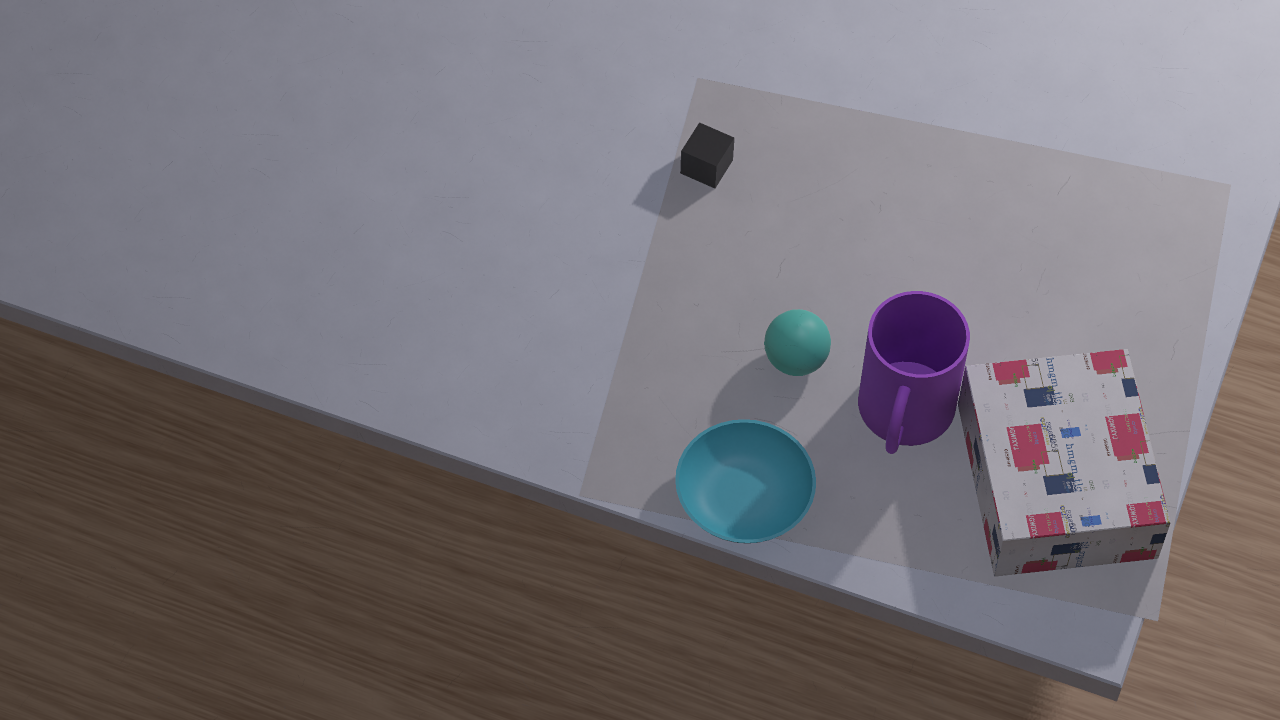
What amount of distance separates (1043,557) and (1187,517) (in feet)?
3.079

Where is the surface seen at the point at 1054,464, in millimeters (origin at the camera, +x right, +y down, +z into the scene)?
(339, 85, 2497)

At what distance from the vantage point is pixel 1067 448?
8.217ft

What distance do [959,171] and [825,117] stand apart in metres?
0.131

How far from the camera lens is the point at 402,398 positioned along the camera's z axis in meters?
2.596

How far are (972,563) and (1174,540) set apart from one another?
35.92 inches

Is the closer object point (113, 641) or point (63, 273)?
point (63, 273)

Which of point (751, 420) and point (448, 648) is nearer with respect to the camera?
point (751, 420)

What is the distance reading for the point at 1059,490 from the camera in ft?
8.150

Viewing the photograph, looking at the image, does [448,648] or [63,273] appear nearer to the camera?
[63,273]

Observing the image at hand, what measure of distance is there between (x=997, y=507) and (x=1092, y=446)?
100mm

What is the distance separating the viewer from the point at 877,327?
2539 millimetres

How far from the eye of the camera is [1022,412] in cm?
252.2

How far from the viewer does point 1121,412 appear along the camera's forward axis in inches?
99.33

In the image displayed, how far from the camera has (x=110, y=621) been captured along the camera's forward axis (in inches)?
130.25

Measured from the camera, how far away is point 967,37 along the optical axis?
9.191ft

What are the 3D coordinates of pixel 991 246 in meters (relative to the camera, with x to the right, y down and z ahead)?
(0.309, -0.100, 2.683)

